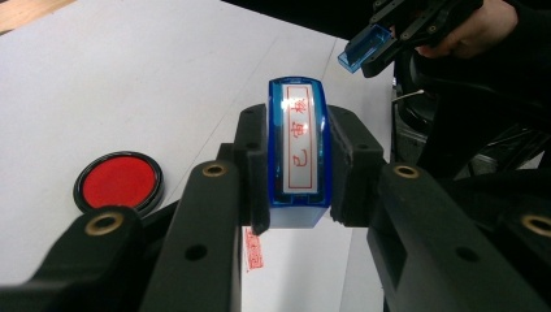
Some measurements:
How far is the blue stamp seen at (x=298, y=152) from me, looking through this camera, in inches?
3.3
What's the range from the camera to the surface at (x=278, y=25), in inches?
19.1
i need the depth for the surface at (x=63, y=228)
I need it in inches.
8.7
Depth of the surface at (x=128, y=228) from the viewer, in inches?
2.2
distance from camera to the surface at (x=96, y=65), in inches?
13.5
